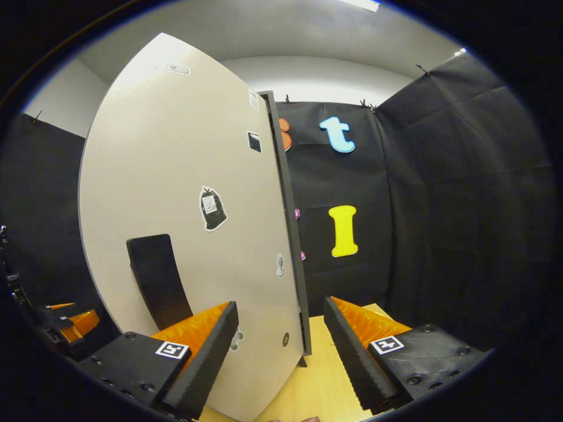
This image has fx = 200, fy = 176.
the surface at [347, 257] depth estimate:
68cm.
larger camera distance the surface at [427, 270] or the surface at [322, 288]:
The surface at [322, 288].
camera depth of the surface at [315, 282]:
67cm.
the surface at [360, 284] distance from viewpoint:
67cm.
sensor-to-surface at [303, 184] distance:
69cm.
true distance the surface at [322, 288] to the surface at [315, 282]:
5cm.
